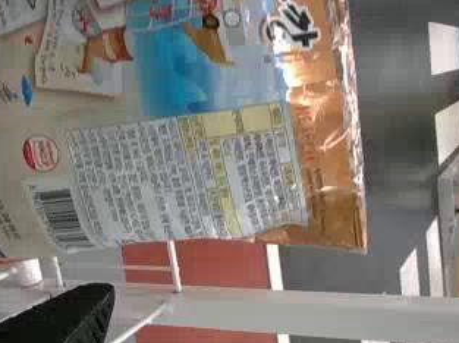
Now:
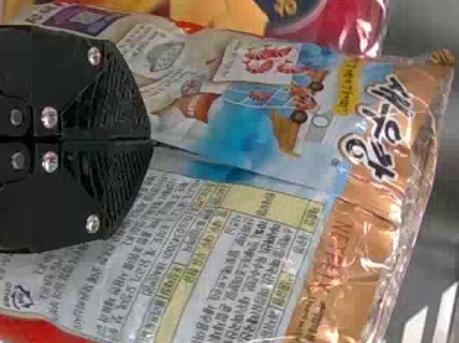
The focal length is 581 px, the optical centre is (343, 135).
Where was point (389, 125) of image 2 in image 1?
moved
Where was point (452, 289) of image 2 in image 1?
[434, 225]
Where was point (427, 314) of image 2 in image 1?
[417, 256]
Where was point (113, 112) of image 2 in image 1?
moved
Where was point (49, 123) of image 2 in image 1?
moved
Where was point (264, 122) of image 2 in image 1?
moved
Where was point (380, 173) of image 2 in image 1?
moved
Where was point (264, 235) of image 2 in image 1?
moved
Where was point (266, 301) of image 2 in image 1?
moved
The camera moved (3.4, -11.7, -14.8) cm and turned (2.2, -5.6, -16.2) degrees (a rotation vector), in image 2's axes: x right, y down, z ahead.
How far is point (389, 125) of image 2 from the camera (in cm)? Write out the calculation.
Same point in image 1: it moved, so can't triangulate
Depth by eye ≈ 18.5 cm
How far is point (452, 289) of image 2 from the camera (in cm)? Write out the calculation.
Same point in image 1: (434, 225)
Lens distortion: small
Without the rotation = (434, 225) rotated by (-2.2, 5.6, 16.2) degrees = (460, 280)
Shift in y = 280 − 289 = -9 px, too small to triangulate
Depth by eye ≈ 547.0 cm
